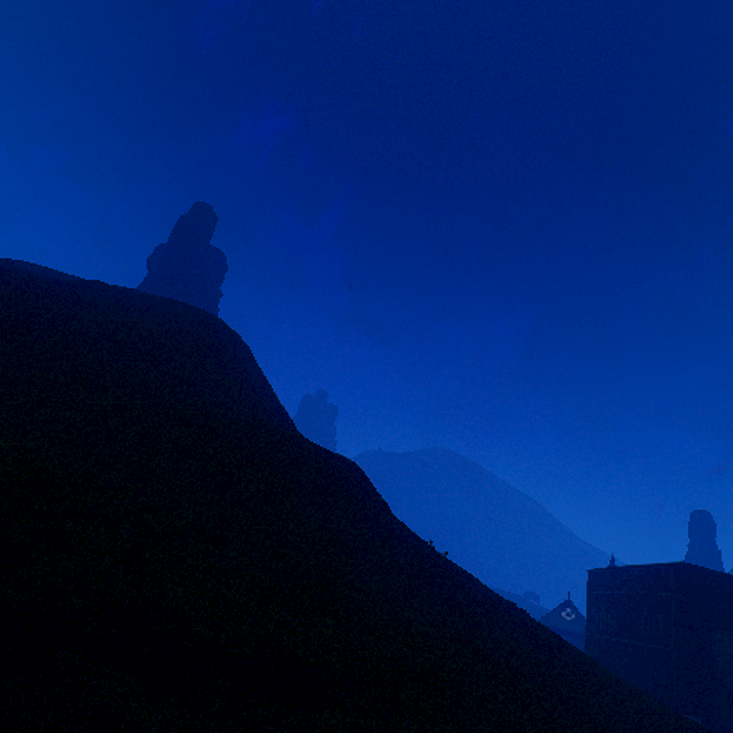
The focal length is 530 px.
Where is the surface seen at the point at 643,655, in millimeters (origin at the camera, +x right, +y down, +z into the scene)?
(23269, 24164, 47843)

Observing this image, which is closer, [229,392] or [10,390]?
[10,390]

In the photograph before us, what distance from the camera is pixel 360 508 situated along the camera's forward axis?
102ft

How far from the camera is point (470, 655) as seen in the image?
2337cm

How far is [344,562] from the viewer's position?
24.5 m

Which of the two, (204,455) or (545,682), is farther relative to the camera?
(545,682)

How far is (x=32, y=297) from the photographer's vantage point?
36191mm

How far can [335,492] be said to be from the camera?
96.6 ft

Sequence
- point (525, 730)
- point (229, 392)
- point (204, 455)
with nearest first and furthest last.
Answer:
1. point (525, 730)
2. point (204, 455)
3. point (229, 392)

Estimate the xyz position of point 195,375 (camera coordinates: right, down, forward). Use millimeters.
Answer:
(-11972, 535, 37014)

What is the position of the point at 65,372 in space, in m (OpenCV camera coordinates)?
(-14.86, 0.22, 26.06)

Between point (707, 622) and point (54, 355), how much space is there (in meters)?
51.0

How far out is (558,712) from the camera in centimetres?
2437

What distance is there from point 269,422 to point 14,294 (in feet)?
59.1

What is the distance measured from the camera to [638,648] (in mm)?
48746

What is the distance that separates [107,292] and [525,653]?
38.6 metres

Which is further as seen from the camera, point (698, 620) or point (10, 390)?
point (698, 620)

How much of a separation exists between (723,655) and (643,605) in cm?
784

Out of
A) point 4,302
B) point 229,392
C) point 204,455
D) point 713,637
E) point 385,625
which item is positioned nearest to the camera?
point 385,625

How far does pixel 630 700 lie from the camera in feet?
99.8

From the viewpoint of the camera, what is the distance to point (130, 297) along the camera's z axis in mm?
45204

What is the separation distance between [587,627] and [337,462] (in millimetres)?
41992

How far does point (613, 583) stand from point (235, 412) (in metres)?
42.7
